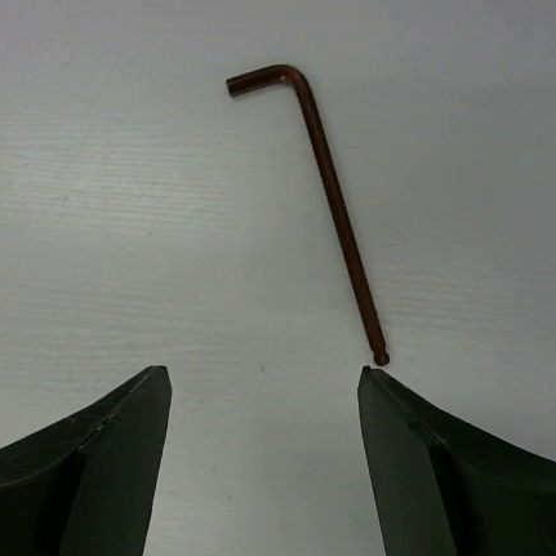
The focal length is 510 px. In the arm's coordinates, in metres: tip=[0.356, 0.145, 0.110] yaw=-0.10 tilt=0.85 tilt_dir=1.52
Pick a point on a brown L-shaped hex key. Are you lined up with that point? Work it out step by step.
Brown L-shaped hex key: at (281, 74)
Going straight down, the gripper lands at: (276, 346)
Gap right in the image ≈ 0.004 m
Gap up in the image ≈ 0.134 m
Image right, in the arm's axes = (cos(yaw), sin(yaw)) = (cos(-0.10), sin(-0.10)) = (0.995, -0.100)
Image up, in the arm's axes = (-sin(yaw), cos(yaw)) = (0.100, 0.995)
Move = gap right × image right + gap up × image up = 0.004 × (0.995, -0.100) + 0.134 × (0.100, 0.995) = (0.017, 0.133) m
New position = tip + move = (0.356, 0.145) + (0.017, 0.133) = (0.373, 0.278) m
Distance to move = √(0.017² + 0.133²) = 0.134 m
Lined up (within 0.02 m)? 0.134 ≥ 0.02, so no
